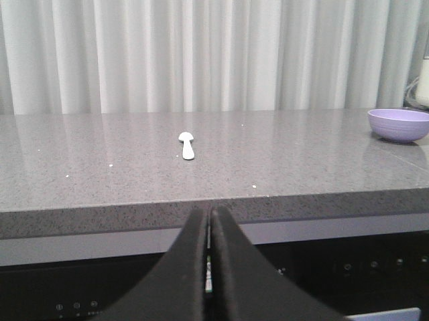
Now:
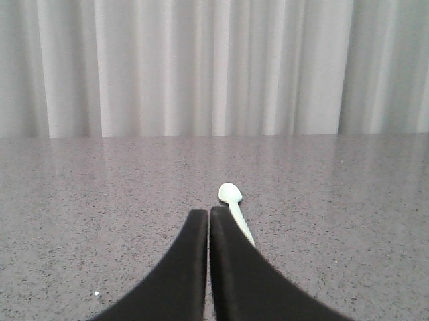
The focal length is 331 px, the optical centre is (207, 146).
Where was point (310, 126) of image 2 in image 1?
[256, 105]
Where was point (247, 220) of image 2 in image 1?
[193, 148]
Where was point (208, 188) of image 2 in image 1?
[174, 137]
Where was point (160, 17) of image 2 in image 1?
[143, 24]
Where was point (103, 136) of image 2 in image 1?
[102, 112]
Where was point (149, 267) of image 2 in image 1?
[136, 163]
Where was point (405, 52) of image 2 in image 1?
[324, 49]
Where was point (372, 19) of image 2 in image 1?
[298, 25]
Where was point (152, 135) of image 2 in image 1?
[138, 112]
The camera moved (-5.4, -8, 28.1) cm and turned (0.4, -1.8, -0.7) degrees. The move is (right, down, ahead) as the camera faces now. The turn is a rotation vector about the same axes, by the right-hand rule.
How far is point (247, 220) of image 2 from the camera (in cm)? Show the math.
Match in image 1: (193, 148)
Lens distortion: small
With the camera's turn undone = (193, 148) rotated by (-0.4, 1.8, 0.7) degrees = (203, 150)
Disparity in y = 150 - 220 = -70 px
Pixels from centre = 150 - 146 = 4 px
Depth = (focal length × move down - pixels from centre × move ahead) / disparity = (331 × (-8) - 4 × 28.1) / (-70) = (-2648 - 112.4) / (-70) = -2760.4 / (-70) = 39.4 cm
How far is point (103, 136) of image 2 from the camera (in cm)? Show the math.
Match in image 1: (102, 112)
Lens distortion: small
With the camera's turn undone = (102, 112) rotated by (-0.4, 1.8, 0.7) degrees = (114, 113)
Disparity in y = 113 - 136 = -23 px
Pixels from centre = 113 - 146 = -33 px
Depth = (focal length × move down - pixels from centre × move ahead) / disparity = (331 × (-8) - (-33) × 28.1) / (-23) = (-2648 - (-927.3)) / (-23) = -1720.7 / (-23) = 74.8 cm
